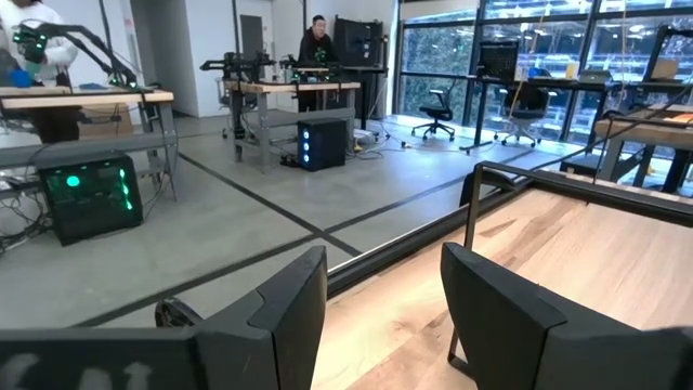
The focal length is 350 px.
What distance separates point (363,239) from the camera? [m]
The depth is 1.945 m.
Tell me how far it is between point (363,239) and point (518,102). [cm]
approx 261.9 cm
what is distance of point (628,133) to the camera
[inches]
I'd estimate 60.7 in.
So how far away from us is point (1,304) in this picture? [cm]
142.9 cm from the camera.
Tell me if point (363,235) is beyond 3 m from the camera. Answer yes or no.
no
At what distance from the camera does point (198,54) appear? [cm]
I'd say 450.6 cm.
